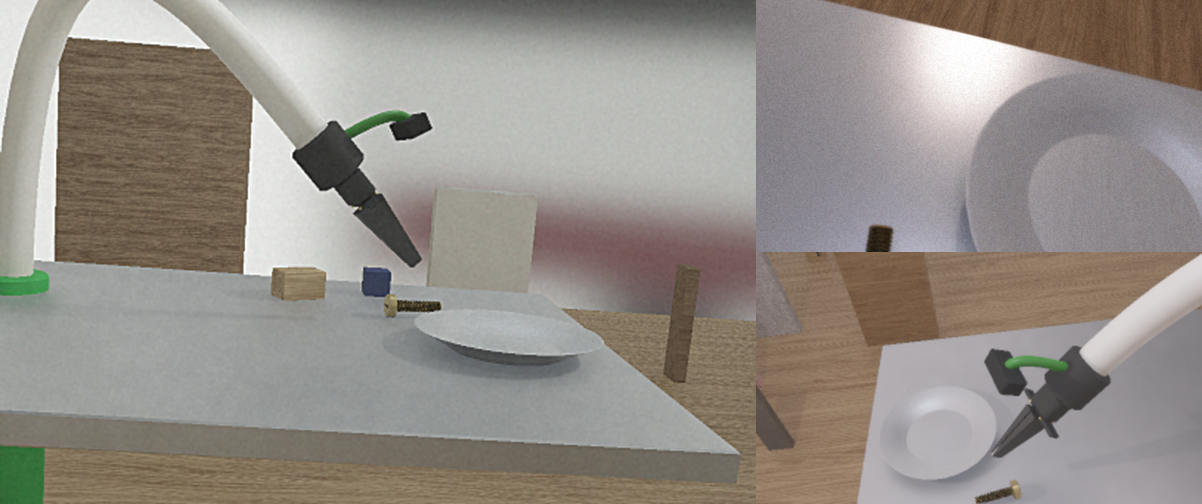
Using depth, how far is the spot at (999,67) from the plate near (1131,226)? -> 6.5 inches.
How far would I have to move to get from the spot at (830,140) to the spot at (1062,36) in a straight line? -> 59.7 inches.
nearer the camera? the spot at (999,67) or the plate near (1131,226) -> The plate near (1131,226).
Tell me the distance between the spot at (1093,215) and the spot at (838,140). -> 7.6 inches.
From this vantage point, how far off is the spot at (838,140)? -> 10.2 inches.
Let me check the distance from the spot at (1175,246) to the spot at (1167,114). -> 4.1 inches.
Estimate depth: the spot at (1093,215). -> 10.0 inches.
